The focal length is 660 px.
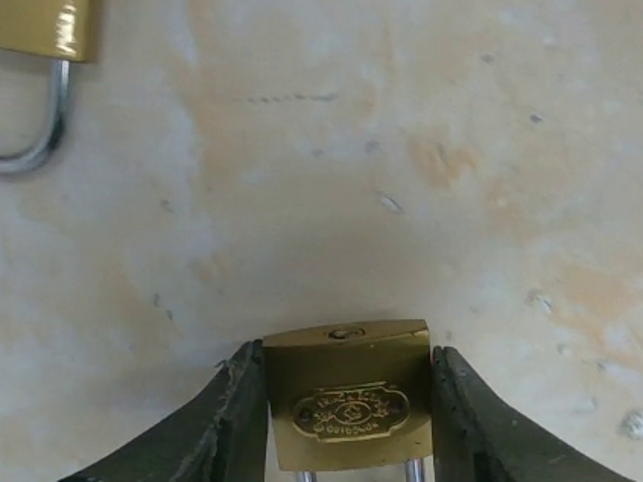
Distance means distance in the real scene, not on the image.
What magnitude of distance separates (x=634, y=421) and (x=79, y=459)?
14.0 cm

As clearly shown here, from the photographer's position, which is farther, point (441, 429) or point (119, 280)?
point (119, 280)

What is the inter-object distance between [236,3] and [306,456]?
0.319 feet

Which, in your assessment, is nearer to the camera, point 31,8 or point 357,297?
point 31,8

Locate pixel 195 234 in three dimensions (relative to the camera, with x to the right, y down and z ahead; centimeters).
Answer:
(-2.8, -0.1, 15.0)

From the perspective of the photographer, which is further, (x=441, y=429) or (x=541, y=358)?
(x=541, y=358)

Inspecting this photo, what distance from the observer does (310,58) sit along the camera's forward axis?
0.141 meters

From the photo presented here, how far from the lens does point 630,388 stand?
0.157 metres

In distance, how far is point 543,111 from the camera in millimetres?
142

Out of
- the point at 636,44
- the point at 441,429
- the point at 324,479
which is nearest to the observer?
the point at 441,429

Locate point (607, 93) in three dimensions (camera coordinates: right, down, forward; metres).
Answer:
(0.062, -0.032, 0.141)

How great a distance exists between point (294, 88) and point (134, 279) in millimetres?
56

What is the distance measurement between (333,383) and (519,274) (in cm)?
5.1

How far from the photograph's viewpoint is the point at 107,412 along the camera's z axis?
0.161 m

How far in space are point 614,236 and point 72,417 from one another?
0.449 ft

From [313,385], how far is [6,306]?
0.247ft

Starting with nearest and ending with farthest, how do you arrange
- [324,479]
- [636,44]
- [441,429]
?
1. [441,429]
2. [636,44]
3. [324,479]

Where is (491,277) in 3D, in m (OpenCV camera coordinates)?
(0.040, 0.009, 0.151)

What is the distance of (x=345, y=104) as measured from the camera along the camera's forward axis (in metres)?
0.143

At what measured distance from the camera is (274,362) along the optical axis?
139mm

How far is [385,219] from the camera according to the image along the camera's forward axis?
0.148 metres

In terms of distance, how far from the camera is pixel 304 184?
0.482 feet

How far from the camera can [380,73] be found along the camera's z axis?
141mm
